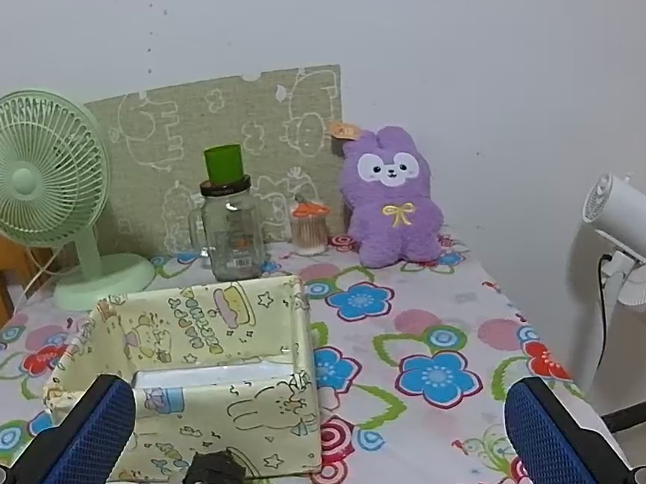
Question: If the purple plush were slid straight toward the green fan, would it move right or left across the image?
Answer: left

Question: Viewed from the camera, which direction does the green fan move if it trades places with the purple plush: left or right?
Answer: right

